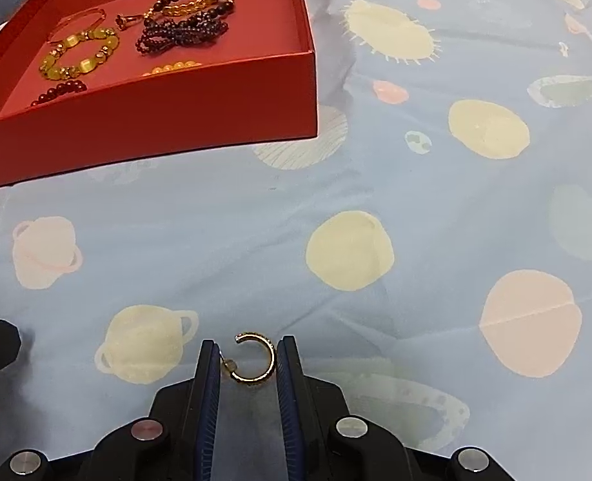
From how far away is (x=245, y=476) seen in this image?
0.383ft

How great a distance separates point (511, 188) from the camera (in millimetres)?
167

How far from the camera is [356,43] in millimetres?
211

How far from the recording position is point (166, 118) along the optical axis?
0.169 meters

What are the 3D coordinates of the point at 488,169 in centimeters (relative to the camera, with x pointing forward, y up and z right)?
(17.3, 3.4, 9.2)

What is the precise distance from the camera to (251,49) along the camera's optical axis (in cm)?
23.2

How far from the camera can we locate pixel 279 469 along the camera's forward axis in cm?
11.8

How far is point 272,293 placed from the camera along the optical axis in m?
0.151

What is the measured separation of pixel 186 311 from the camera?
0.489 ft

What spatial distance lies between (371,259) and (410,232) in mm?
21

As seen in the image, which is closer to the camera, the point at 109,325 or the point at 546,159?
the point at 109,325

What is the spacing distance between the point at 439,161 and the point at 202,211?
0.111m

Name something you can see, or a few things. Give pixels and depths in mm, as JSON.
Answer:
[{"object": "red tray", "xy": [131, 131], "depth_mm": 174}]

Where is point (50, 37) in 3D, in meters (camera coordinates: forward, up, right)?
(0.292, 0.199, -0.226)

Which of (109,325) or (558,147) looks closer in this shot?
(109,325)

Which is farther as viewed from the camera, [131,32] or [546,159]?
[131,32]

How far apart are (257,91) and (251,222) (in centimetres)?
5.6

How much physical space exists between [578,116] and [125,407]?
0.280 metres
